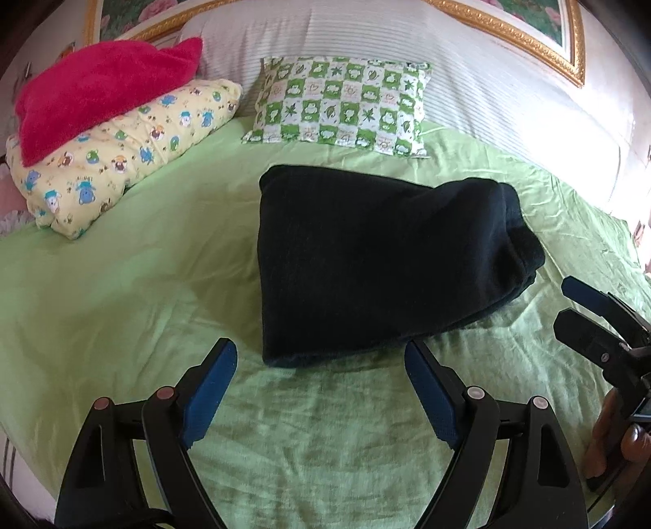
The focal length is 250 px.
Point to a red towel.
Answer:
(98, 93)

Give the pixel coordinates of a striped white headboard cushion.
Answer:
(406, 45)

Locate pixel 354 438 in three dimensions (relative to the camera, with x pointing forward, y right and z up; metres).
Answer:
(0.117, 0.019, -0.091)

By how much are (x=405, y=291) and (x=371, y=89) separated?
42.1 cm

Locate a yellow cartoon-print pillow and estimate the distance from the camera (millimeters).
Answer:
(122, 154), 263 millimeters

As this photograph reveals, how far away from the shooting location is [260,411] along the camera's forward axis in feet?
0.409

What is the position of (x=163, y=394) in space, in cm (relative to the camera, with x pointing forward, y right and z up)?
(6.6, -5.4, -4.1)

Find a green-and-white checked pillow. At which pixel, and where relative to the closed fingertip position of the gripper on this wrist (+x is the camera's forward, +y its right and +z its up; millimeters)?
(342, 106), offset (248, 40, 333)

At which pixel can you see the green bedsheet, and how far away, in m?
(142, 292), 0.177 m

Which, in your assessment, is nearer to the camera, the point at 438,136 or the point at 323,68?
the point at 323,68

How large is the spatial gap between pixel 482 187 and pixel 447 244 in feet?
0.256

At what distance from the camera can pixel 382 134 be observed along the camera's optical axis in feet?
1.288

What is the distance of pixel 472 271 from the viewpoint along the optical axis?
151mm

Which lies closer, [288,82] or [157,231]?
[157,231]

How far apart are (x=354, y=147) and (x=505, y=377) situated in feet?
1.373

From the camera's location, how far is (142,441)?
3.75 inches

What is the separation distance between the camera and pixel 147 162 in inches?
12.39

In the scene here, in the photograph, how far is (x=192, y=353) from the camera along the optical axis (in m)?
0.148

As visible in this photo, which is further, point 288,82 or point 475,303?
point 288,82

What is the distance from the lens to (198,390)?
7.2 cm

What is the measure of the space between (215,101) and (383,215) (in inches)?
18.45

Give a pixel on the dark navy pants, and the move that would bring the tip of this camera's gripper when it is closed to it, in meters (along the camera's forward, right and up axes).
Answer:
(378,259), offset (0.018, 0.035, 0.043)

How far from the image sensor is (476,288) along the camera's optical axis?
0.492ft
